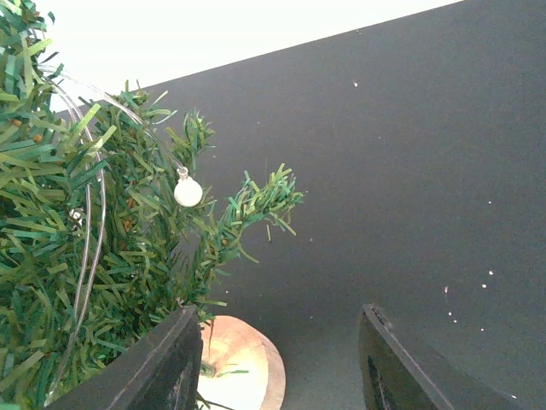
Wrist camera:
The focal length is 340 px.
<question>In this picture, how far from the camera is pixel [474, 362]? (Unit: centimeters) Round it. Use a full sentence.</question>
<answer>The range from the camera to pixel [474, 362] is 25 cm.</answer>
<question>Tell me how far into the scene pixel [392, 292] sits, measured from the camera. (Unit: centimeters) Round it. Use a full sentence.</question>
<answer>Pixel [392, 292] sits 30 cm from the camera.</answer>
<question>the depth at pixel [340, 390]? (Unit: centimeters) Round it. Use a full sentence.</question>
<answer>As far as I can tell, pixel [340, 390] is 27 cm from the camera.</answer>
